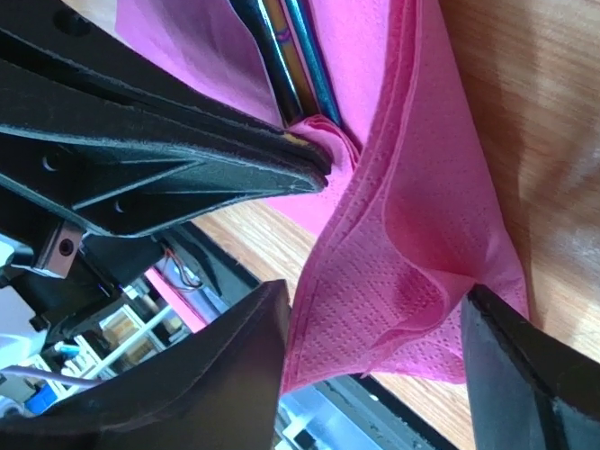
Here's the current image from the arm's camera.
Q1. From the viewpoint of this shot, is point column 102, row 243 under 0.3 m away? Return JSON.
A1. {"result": false}

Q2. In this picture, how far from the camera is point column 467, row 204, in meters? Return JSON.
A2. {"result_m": 0.131}

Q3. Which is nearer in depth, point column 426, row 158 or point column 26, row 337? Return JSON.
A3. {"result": "point column 426, row 158"}

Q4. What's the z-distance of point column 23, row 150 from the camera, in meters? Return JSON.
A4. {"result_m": 0.180}

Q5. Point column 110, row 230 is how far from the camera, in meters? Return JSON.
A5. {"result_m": 0.207}

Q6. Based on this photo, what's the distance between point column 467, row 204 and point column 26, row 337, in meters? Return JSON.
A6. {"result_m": 0.463}

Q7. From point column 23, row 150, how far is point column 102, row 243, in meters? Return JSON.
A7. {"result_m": 0.404}

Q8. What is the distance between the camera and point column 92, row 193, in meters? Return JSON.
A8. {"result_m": 0.192}

